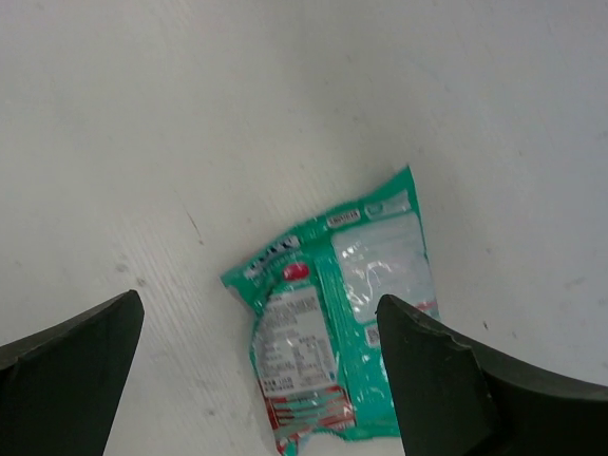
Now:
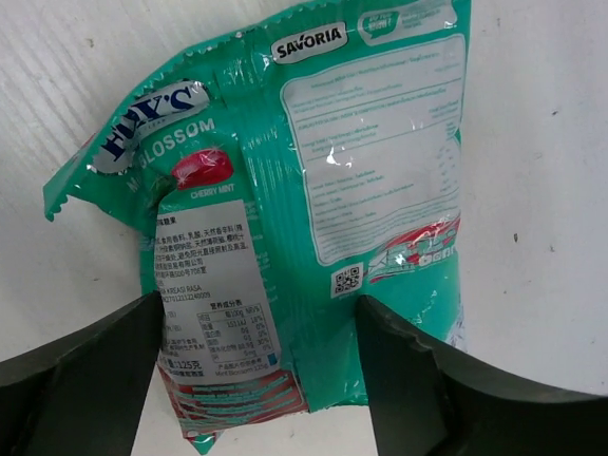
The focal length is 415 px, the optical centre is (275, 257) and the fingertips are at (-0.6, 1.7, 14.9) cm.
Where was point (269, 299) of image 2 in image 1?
[329, 337]
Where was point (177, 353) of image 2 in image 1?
[279, 373]
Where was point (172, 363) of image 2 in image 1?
[275, 382]
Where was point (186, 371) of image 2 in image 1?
[283, 386]
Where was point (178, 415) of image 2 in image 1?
[275, 428]
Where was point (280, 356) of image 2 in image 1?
[336, 374]
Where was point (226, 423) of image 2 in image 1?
[305, 424]
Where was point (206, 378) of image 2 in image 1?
[295, 389]
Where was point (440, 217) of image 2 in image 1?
[424, 300]
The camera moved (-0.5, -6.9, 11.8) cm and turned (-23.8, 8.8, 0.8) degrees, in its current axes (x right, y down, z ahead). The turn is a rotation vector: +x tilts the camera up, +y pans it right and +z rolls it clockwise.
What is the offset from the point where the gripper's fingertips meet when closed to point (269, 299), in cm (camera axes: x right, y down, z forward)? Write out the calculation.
In image 1: (329, 337)
Lens distortion: small
Corrected for the turn = (329, 337) rotated by (23.8, -8.8, -0.8) degrees = (264, 161)
Disparity in y = 161 - 299 = -138 px
Pixels from centre = 161 - 257 = -96 px
Depth = (focal length * move down - pixels from centre * move ahead) / disparity = (415 * (-6.9) - (-96) * 11.8) / (-138) = (-2863.5 - (-1132.8)) / (-138) = -1730.7 / (-138) = 12.5 cm
Right of the camera = (x - centre x) * depth / focal length = (269 - 275) * 12.5 / 415 = -0.2 cm
Down from the camera = (y - centre y) * depth / focal length = (299 - 257) * 12.5 / 415 = 1.3 cm
From the fingertips = (right, down, depth) - fingertips = (-0.2, 1.3, 12.5) - (-0.6, 1.7, 14.9) = (0.4, -0.4, -2.4) cm
If I closed now, would that point be between the fingertips? no
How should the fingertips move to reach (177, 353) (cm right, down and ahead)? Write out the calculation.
In image 1: (279, 373)
Lens distortion: small
Corrected for the turn = (279, 373) rotated by (23.8, -8.8, -0.8) degrees = (215, 198)
Disparity in y = 198 - 353 = -155 px
Pixels from centre = 198 - 257 = -59 px
Depth = (focal length * move down - pixels from centre * move ahead) / disparity = (415 * (-6.9) - (-59) * 11.8) / (-155) = (-2863.5 - (-696.2)) / (-155) = -2167.3 / (-155) = 14.0 cm
Right of the camera = (x - centre x) * depth / focal length = (177 - 275) * 14.0 / 415 = -3.3 cm
Down from the camera = (y - centre y) * depth / focal length = (353 - 257) * 14.0 / 415 = 3.2 cm
From the fingertips = (right, down, depth) - fingertips = (-3.3, 3.2, 14.0) - (-0.6, 1.7, 14.9) = (-2.7, 1.5, -0.9) cm
If I closed now, would that point be between the fingertips? maybe
